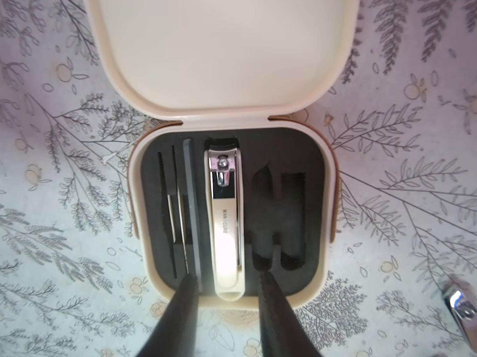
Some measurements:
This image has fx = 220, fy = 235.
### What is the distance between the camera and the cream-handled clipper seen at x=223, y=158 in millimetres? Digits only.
111

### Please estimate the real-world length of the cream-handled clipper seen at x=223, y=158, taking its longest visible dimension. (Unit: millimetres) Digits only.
92

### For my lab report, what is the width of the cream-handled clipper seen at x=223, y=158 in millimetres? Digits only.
19

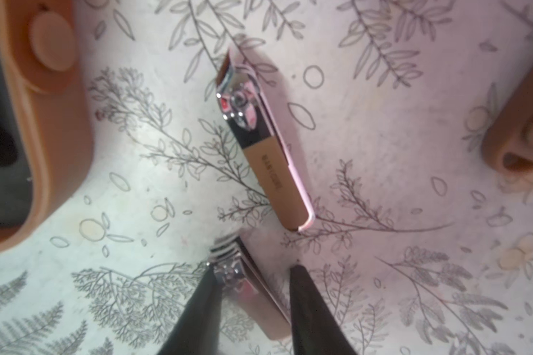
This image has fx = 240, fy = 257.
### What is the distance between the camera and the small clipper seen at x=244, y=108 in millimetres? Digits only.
62

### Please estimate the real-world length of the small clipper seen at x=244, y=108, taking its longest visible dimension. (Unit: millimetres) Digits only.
58

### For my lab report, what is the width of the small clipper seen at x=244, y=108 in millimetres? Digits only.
11

